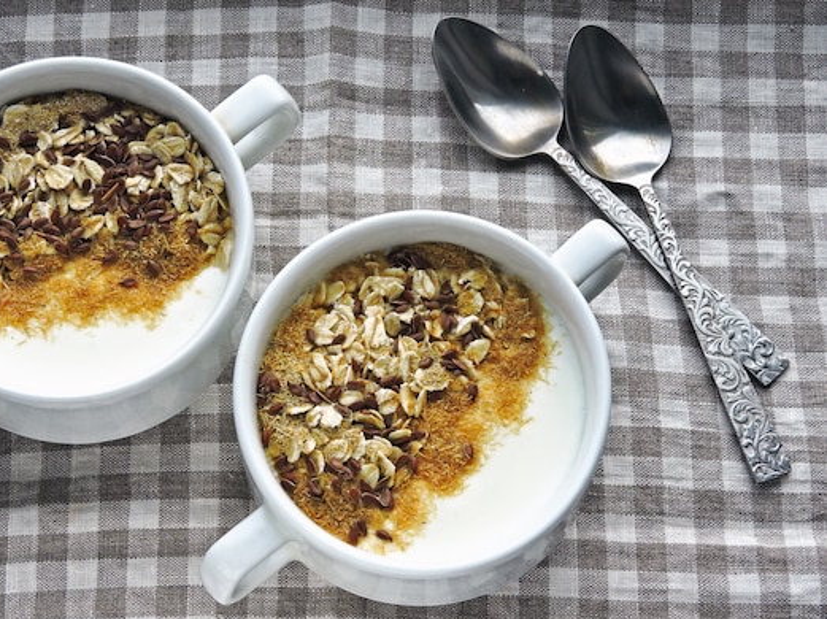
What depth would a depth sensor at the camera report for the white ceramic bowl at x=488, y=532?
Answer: Approximately 21.9 inches
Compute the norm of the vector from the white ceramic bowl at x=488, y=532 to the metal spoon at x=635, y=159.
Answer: Approximately 5.5 inches
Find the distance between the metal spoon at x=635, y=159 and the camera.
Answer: Approximately 24.7 inches
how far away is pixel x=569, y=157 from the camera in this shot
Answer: Approximately 24.6 inches
